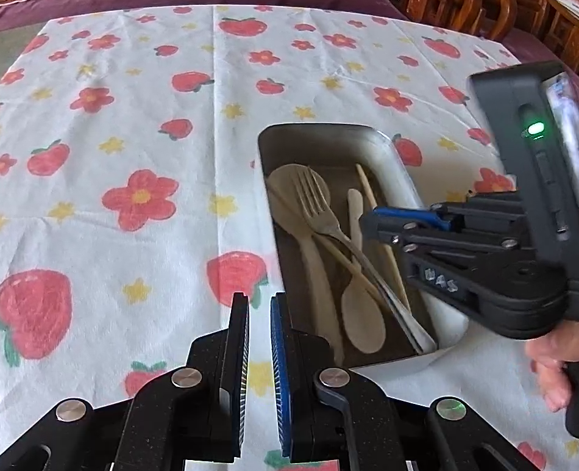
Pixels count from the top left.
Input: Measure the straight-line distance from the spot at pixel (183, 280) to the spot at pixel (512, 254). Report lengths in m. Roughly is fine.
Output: Close to 0.22 m.
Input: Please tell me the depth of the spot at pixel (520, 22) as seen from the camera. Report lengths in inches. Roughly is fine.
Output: Roughly 49 in from the viewpoint.
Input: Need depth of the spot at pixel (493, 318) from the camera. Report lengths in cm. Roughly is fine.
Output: It's 14 cm away.
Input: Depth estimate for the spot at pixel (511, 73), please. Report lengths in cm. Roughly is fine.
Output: I'd say 11 cm.
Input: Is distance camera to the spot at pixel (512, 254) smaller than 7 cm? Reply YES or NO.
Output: NO
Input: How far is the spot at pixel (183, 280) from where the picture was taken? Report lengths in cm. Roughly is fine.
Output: Estimated at 27 cm.
